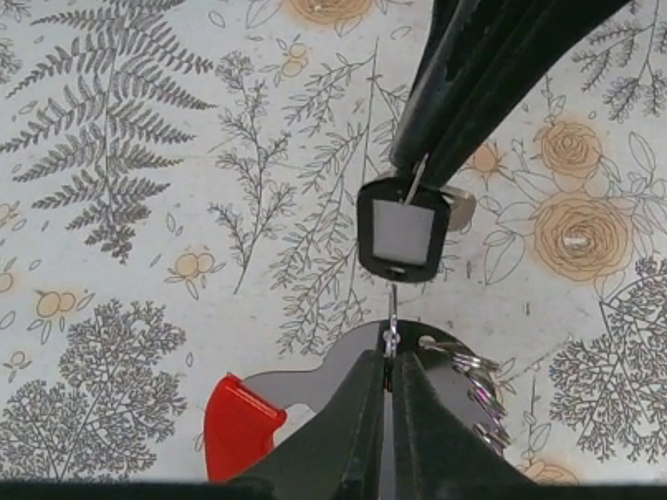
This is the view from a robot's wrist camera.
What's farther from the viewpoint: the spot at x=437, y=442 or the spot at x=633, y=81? The more distant is the spot at x=633, y=81.
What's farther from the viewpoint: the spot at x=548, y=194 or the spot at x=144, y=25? The more distant is the spot at x=144, y=25.
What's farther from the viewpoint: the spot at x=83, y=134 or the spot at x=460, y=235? The more distant is the spot at x=83, y=134.
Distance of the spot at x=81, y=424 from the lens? 257 mm.
